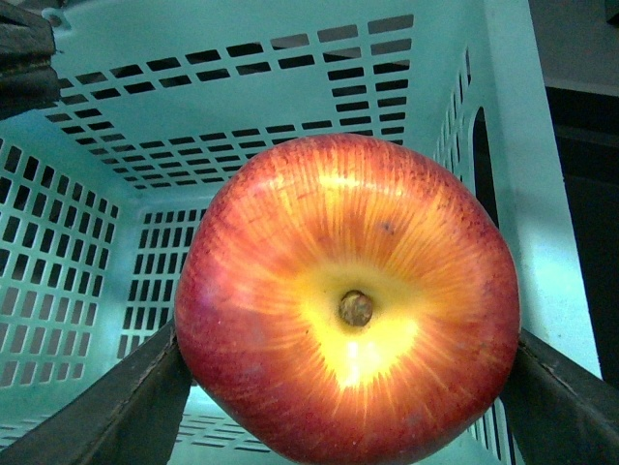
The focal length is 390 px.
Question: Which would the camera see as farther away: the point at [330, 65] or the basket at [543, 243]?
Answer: point at [330, 65]

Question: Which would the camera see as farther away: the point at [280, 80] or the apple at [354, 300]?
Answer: point at [280, 80]

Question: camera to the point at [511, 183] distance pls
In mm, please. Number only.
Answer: 132

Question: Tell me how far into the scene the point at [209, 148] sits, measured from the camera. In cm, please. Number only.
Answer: 34.0

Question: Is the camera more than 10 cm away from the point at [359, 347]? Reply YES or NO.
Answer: NO

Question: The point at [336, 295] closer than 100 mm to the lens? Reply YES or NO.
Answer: YES

